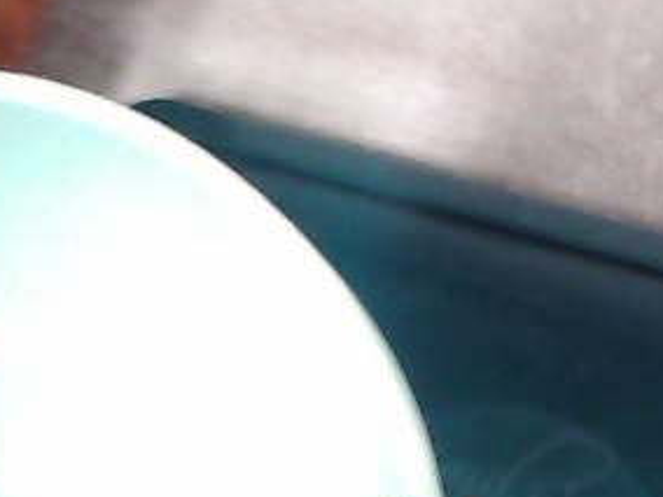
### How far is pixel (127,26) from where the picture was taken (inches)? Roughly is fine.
Approximately 14 inches.

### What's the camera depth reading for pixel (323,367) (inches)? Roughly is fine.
Roughly 5 inches from the viewpoint.

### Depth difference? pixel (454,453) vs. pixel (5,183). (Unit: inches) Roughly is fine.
About 6 inches further away.

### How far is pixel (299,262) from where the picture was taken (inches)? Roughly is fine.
About 4 inches from the camera.

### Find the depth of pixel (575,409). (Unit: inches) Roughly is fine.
About 11 inches.

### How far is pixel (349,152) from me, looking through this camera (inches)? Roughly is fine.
Around 12 inches.

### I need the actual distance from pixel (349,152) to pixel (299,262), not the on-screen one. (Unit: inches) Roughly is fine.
8 inches or so.

